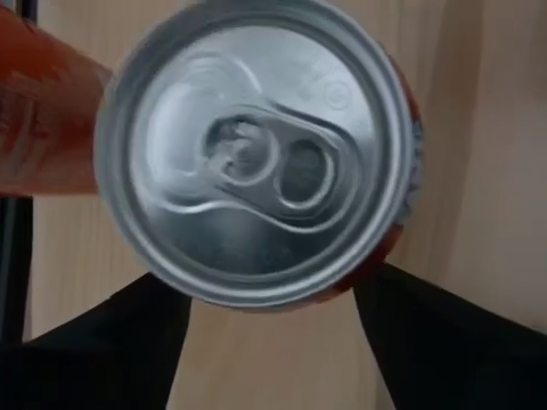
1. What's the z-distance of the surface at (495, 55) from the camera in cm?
Approximately 20.8 cm.
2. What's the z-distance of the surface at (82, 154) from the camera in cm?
Approximately 13.4 cm.
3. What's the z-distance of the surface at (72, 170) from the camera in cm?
Approximately 13.4 cm.
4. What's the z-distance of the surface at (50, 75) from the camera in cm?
Approximately 11.2 cm.
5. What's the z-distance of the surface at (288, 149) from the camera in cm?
Approximately 7.6 cm.
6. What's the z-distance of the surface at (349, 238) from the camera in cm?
Approximately 7.4 cm.
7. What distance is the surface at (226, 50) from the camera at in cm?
Approximately 7.7 cm.
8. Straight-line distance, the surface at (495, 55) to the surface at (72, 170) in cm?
Approximately 22.0 cm.
